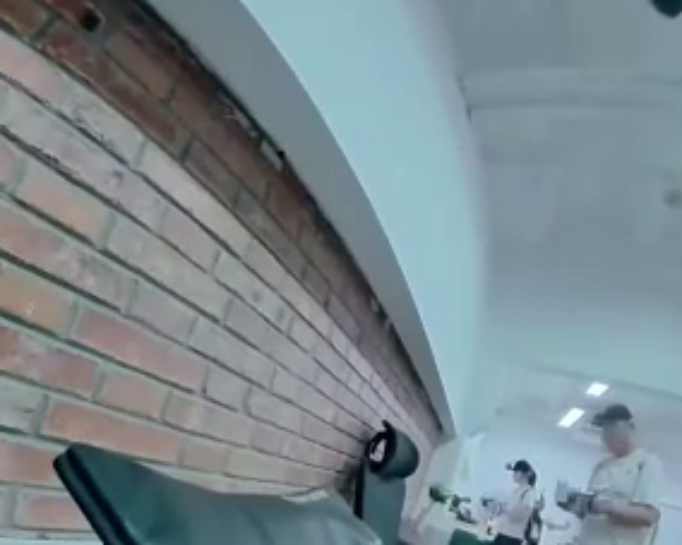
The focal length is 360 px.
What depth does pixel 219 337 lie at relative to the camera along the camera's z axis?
1.793ft

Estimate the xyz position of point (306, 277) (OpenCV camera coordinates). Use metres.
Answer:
(-0.071, 0.009, 0.792)

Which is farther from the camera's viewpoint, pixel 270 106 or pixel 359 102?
pixel 359 102

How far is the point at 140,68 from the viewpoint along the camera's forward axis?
1.413ft

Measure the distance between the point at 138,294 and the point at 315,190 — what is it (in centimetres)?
41.4

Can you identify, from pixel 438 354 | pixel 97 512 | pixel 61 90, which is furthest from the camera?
pixel 438 354

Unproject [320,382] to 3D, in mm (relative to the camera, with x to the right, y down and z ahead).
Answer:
(-39, 260, 870)

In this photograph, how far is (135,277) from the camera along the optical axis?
408mm

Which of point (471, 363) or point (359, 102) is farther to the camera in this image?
point (471, 363)

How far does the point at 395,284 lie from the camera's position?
0.97m

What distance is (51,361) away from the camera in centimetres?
29.3

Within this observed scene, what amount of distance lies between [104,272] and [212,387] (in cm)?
26.0

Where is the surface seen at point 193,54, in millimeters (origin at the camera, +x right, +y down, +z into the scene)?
(-187, -342, 517)

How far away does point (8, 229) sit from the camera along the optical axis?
26.7 cm

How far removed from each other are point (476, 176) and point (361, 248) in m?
1.59

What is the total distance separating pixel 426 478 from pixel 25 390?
2.91 metres

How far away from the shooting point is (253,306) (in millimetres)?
627

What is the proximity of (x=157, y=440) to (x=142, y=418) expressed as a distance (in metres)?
0.05

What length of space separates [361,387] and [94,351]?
0.90 meters

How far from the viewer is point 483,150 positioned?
8.544ft

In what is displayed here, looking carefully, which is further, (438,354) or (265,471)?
(438,354)

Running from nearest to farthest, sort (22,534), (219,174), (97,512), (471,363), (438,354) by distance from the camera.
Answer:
1. (97,512)
2. (22,534)
3. (219,174)
4. (438,354)
5. (471,363)

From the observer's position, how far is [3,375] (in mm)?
241
